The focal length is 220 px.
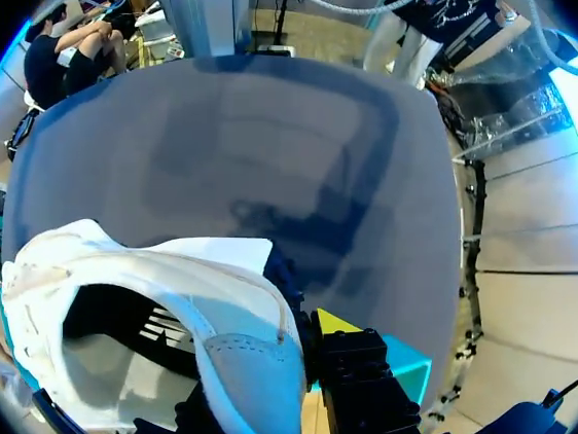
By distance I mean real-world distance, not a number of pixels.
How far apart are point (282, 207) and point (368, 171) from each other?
19.3cm

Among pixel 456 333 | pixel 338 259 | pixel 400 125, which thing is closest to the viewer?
pixel 338 259

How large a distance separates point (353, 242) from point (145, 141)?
0.476 metres

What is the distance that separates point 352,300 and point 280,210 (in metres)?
0.215

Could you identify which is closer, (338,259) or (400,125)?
(338,259)

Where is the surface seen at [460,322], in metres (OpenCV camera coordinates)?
(1.400, 0.852, 1.210)

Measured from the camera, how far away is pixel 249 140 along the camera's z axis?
15.59 inches

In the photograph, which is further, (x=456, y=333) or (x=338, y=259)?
(x=456, y=333)

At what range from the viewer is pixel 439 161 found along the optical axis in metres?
0.456

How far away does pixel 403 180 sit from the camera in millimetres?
428

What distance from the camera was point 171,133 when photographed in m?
0.380

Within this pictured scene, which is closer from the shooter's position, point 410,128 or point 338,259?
point 338,259

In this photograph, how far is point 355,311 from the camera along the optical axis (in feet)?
1.220

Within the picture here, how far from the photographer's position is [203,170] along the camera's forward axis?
37.7 centimetres

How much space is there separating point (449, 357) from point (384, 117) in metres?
1.941

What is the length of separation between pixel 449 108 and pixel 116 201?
2.263 m

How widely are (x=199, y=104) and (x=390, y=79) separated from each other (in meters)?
0.504

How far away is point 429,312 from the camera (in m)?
0.390

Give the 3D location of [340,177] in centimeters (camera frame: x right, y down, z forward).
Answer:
(10.0, -7.7, 40.8)

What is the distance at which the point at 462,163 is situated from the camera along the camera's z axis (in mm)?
1425

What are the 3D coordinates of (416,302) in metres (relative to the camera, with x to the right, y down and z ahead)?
(0.277, 0.186, 0.389)

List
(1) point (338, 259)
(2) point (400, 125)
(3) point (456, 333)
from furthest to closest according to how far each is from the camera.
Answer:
(3) point (456, 333)
(2) point (400, 125)
(1) point (338, 259)

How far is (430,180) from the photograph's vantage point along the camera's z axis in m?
0.441
